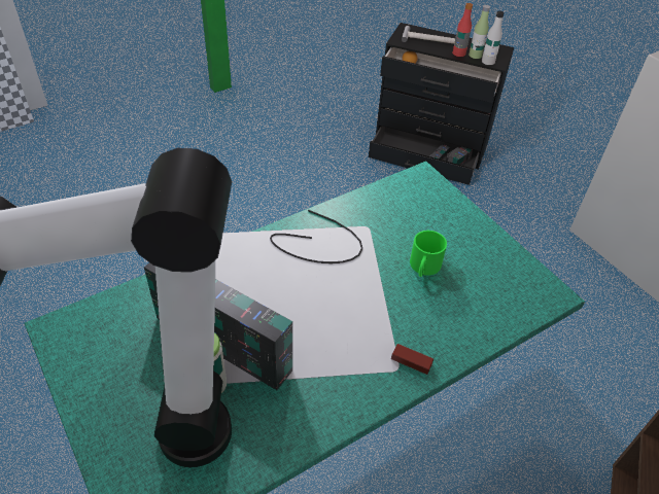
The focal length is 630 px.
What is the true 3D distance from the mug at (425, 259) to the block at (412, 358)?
25 centimeters
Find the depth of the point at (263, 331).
119 centimeters
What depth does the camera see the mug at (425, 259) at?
148 centimeters
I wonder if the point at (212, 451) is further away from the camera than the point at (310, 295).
No
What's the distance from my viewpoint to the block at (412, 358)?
135 centimeters
